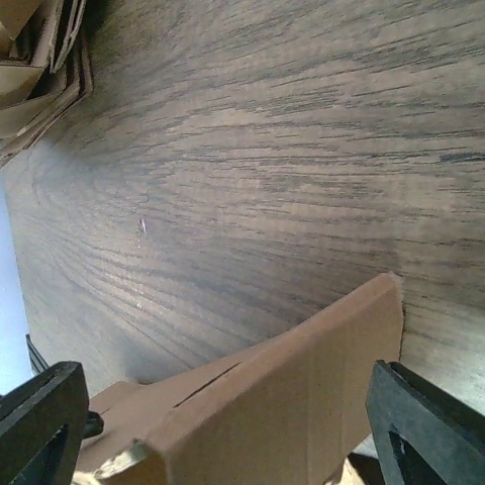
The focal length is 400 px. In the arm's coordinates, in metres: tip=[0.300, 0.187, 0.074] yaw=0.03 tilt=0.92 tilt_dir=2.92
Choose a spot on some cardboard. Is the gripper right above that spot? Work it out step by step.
Cardboard: at (274, 413)
Going straight down, the gripper lands at: (227, 384)
Offset right in the image ~ 0.006 m
Offset up in the image ~ -0.009 m
Image right, in the arm's axes = (cos(yaw), sin(yaw)) = (cos(0.03), sin(0.03)) = (1.000, 0.030)
Image up, in the arm's axes = (-sin(yaw), cos(yaw)) = (-0.030, 1.000)
Move = offset right * image right + offset up * image up = 0.006 * (1.000, 0.030) + (-0.009) * (-0.030, 1.000) = (0.006, -0.009) m
New position = tip + move = (0.300, 0.187) + (0.006, -0.009) = (0.306, 0.178) m
Length of the move = sqrt(0.006**2 + (-0.009)**2) = 0.011 m
Lined up (within 0.02 m)? 0.011 < 0.02, so yes
